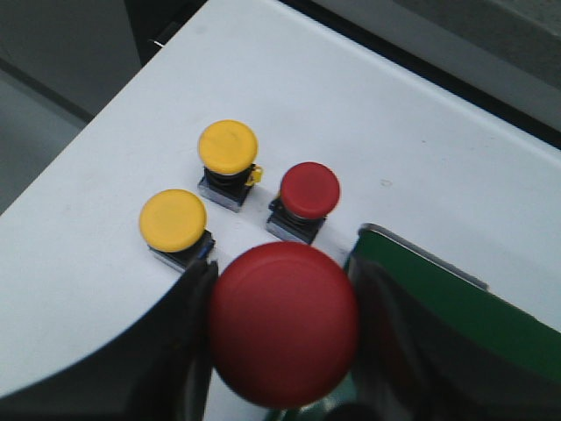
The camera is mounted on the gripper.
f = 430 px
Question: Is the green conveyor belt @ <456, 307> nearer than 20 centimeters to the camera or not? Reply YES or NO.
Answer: NO

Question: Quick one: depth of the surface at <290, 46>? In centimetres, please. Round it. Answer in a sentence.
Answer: From the viewpoint of this photo, the surface at <290, 46> is 40 centimeters away.

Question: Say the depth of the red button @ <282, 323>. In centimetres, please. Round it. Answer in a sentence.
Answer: The estimated depth of the red button @ <282, 323> from the camera is 10 centimeters.

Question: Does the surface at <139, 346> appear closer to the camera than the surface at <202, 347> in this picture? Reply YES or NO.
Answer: YES

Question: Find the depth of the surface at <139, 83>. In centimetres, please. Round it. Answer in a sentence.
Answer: Looking through the camera, the surface at <139, 83> is about 37 centimeters away.

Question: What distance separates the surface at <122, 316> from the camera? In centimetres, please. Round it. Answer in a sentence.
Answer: In this image, the depth of the surface at <122, 316> is roughly 30 centimeters.

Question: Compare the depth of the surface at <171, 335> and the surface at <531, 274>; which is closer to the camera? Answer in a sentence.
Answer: In the depth comparison of the surface at <171, 335> and the surface at <531, 274>, the closer one is the surface at <171, 335>.

